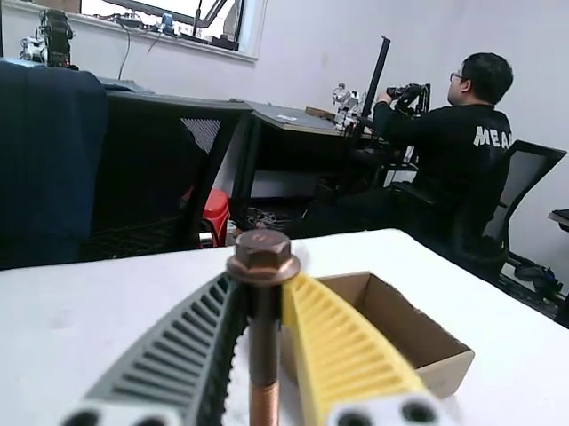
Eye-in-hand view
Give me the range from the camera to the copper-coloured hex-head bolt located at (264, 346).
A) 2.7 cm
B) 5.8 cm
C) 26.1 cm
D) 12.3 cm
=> D
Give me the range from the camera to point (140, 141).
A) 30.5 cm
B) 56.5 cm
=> B
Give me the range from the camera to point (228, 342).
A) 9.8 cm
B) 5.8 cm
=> A
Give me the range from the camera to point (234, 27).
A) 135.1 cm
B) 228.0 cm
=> B
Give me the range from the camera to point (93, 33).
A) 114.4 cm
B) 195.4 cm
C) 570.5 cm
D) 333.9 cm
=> B
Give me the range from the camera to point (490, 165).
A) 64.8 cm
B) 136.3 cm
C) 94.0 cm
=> B
